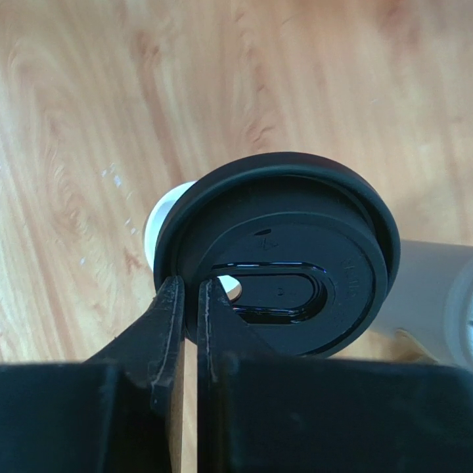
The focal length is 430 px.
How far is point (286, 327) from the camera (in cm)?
15.1
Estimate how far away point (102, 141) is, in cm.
38.4
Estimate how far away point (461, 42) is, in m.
0.479
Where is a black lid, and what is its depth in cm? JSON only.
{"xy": [281, 222], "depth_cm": 12.9}
